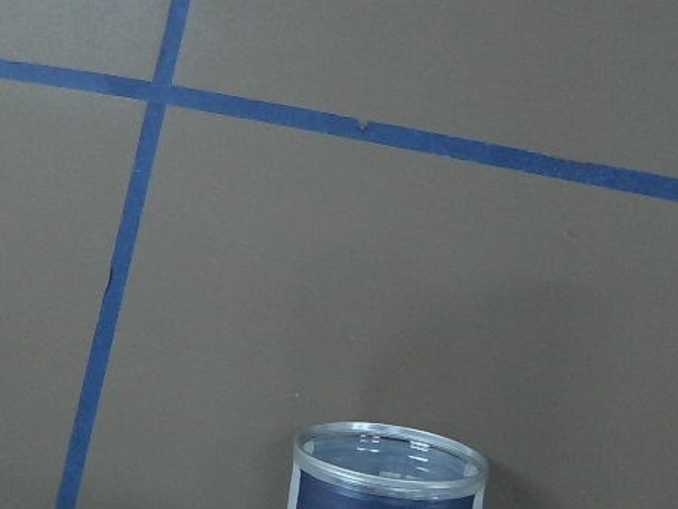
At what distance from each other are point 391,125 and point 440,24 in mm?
52

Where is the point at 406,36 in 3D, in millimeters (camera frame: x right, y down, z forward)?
(32, -103, 319)

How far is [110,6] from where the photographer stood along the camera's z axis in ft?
1.124

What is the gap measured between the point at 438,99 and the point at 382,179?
45 mm

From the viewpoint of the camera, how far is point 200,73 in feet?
1.097

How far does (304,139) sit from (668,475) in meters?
0.218

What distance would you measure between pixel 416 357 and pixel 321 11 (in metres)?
0.170

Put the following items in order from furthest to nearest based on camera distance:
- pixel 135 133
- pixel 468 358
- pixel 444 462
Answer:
pixel 135 133
pixel 468 358
pixel 444 462

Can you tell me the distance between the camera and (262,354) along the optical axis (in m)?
0.326

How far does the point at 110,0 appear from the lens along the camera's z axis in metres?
0.343

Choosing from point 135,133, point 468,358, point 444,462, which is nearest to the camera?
point 444,462

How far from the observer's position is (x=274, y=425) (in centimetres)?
32.5

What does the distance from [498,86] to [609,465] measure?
174 mm

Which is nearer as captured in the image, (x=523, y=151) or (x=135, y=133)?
(x=523, y=151)

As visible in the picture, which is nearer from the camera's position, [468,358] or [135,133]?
[468,358]

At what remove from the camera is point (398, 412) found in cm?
31.6

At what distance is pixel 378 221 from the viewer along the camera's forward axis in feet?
1.048

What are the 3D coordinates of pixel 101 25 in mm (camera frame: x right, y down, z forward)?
(-121, -116, 343)

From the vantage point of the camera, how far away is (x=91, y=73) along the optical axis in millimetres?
343

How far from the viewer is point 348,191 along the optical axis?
32.2 centimetres

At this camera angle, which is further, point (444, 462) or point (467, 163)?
point (467, 163)

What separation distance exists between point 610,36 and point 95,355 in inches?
11.24

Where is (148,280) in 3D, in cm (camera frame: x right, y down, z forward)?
(-9.3, 1.3, 33.6)
